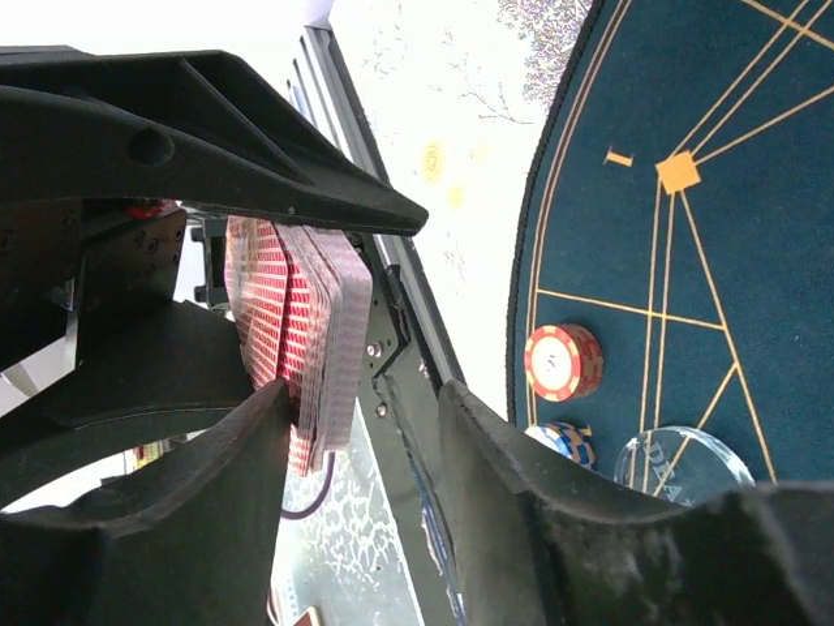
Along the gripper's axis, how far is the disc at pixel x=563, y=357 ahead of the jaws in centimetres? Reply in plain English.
Around 8.9 cm to go.
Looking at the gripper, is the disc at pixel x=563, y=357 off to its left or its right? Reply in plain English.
right
